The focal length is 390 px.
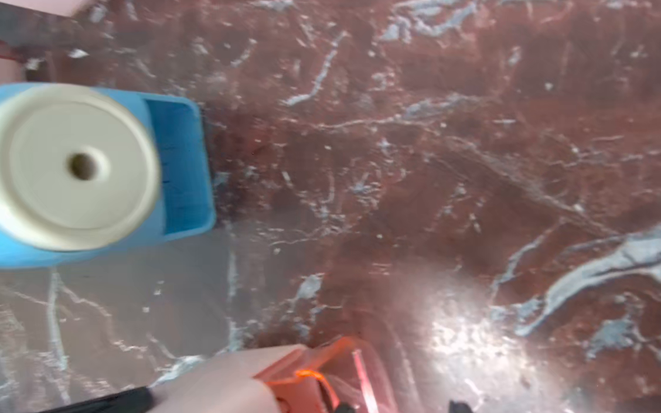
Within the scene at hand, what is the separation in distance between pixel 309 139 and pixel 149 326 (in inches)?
5.79

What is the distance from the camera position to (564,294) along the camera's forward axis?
112mm

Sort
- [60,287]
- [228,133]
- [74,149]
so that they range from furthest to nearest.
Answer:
[60,287] → [228,133] → [74,149]

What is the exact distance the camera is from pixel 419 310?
5.59 inches

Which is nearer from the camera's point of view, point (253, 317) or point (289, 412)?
point (289, 412)

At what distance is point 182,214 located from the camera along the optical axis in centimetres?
18.8

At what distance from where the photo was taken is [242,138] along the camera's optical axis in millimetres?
182

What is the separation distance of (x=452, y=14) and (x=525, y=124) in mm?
41

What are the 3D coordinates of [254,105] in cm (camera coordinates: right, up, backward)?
(-3.1, 4.1, -17.6)

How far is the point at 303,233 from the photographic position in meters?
0.169

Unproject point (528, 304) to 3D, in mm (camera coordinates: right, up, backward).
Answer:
(64, -29, -119)

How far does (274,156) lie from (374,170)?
4.8 cm

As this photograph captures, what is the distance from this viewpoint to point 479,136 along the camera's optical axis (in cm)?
12.2

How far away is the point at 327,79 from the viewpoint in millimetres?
153

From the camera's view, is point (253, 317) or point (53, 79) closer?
point (253, 317)

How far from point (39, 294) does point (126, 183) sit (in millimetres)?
211

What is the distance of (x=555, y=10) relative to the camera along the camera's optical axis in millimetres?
105

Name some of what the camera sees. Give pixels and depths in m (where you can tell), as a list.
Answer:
- tray (362, 400)
- blue sharpener (40, 176): 0.131 m
